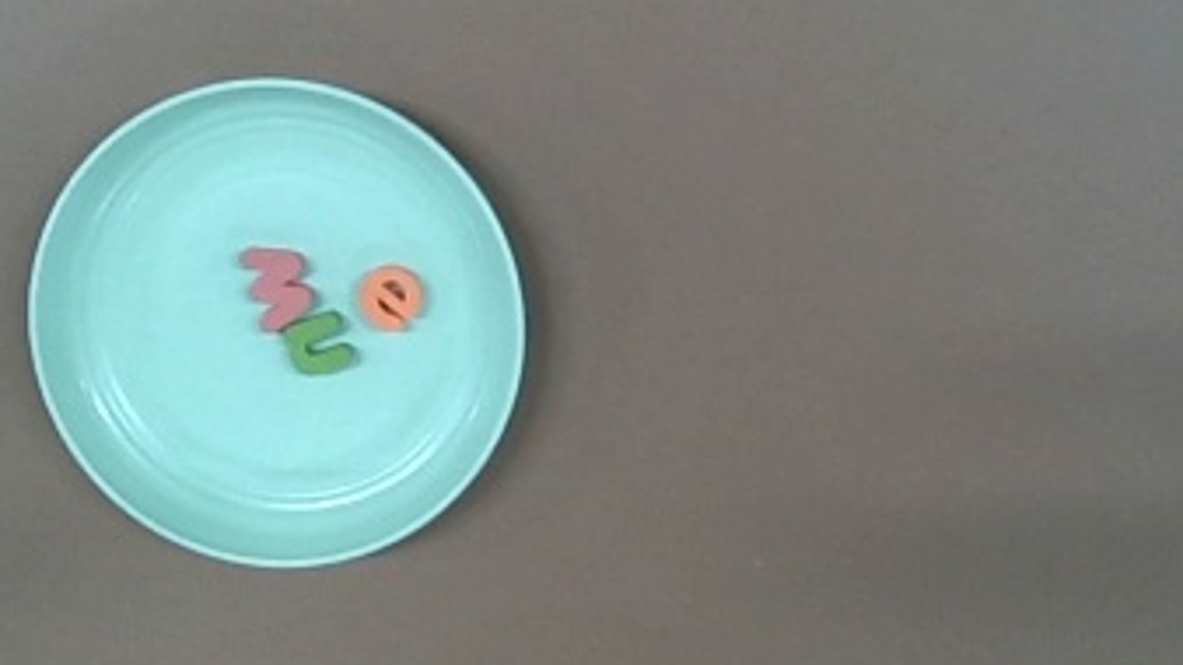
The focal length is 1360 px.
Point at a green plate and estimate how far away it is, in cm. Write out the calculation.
Position in the image: (110, 435)
Edges: (29, 325), (526, 325)
Size in pixels = 526 - 29 = 497 px
Physical size ~ 20.0 cm
Depth = focal length * physical size / size in pixels = 1360 * 20.0 / 497 = 54.7 cm
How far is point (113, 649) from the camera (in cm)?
59.4
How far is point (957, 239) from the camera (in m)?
0.543
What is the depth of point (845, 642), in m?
0.574
